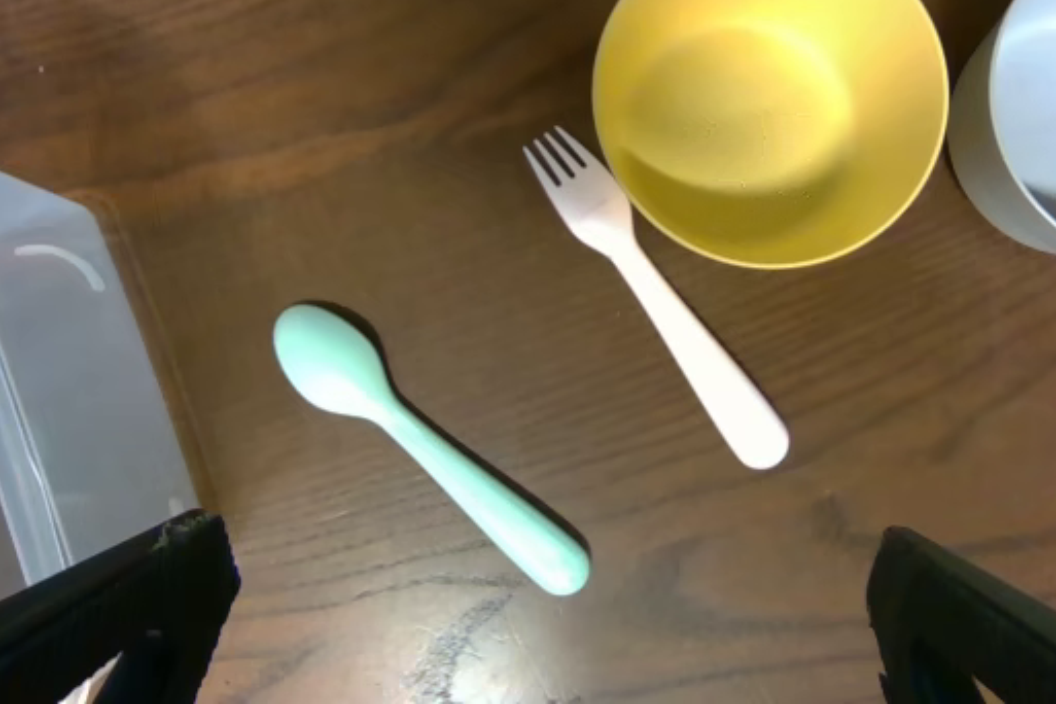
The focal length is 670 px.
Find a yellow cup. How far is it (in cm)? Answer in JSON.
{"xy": [775, 89], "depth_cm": 26.7}
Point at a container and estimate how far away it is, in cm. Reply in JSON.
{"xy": [38, 466], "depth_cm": 17.6}
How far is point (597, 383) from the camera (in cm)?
26.6
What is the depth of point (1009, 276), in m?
0.266
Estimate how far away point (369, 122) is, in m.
0.270
